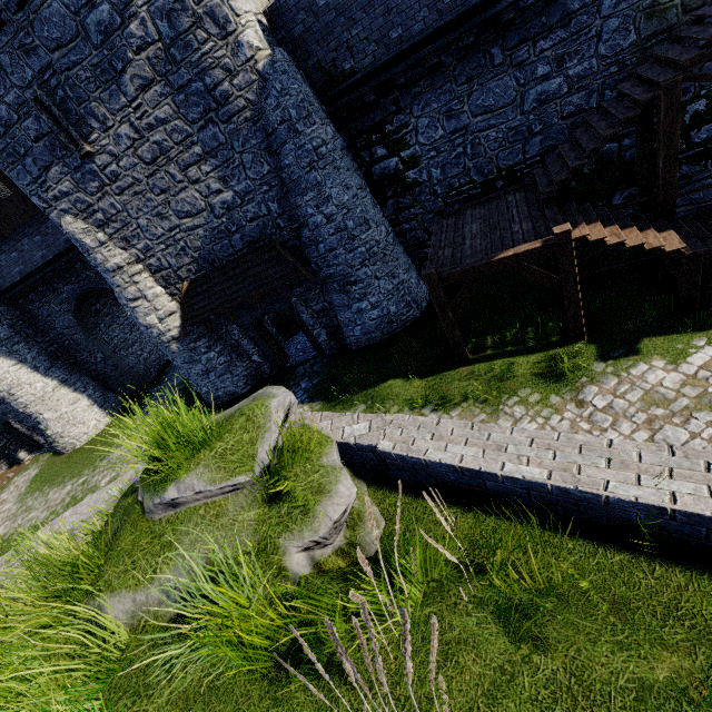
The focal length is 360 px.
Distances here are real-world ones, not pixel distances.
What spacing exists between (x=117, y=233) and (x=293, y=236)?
6.46 meters

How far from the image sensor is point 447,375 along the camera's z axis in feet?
34.9

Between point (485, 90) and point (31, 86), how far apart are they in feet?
43.1

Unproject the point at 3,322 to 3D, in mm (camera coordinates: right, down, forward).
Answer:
(-18885, -1820, 19094)

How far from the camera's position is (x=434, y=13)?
9.24 meters

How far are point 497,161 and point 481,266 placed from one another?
5496 mm

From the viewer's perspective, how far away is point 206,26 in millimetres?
9109

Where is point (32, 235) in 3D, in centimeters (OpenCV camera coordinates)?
(-1477, -552, 1627)

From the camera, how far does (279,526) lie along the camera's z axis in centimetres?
348

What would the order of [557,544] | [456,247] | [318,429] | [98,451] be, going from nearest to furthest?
[557,544] < [318,429] < [456,247] < [98,451]

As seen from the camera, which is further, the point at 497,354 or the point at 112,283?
the point at 112,283

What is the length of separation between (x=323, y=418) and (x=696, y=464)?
3.60 meters

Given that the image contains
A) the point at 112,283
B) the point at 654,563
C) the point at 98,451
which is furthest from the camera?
the point at 98,451

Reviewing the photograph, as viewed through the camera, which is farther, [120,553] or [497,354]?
[497,354]

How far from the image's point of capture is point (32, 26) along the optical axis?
9375 millimetres

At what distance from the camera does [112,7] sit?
902 cm

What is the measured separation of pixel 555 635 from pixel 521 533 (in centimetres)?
73

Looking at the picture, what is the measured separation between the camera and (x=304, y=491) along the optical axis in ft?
12.0

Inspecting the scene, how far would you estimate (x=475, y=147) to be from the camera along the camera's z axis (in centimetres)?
1148

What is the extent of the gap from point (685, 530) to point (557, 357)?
7491 millimetres

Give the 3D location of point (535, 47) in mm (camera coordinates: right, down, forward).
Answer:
(4842, -8320, 9594)

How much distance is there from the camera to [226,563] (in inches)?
136

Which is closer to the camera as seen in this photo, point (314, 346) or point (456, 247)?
point (456, 247)
